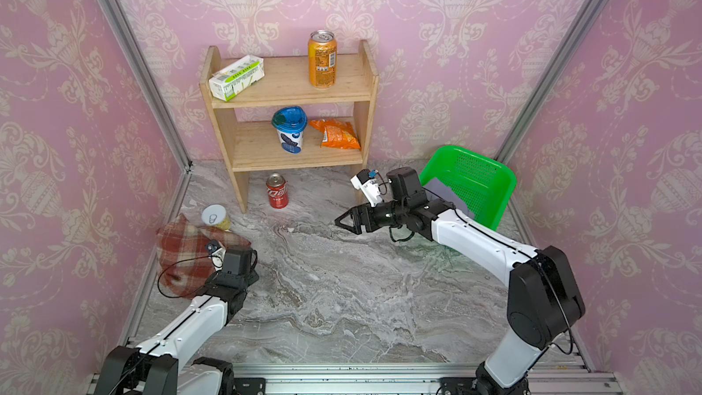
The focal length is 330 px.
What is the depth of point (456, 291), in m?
0.914
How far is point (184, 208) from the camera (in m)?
1.103
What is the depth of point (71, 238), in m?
0.720
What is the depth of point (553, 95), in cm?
98.8
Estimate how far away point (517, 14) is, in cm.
84.9
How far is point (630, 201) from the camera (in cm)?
75.3
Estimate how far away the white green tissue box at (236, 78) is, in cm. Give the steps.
Real size ≈ 15.3 cm
Endpoints: (209, 94), (263, 61)
Size in pixels = sqrt((263 - 209)^2 + (94 - 61)^2) = 63 px
Depth = focal length * real size / size in pixels = 330 * 15.3 / 63 = 80.1 cm
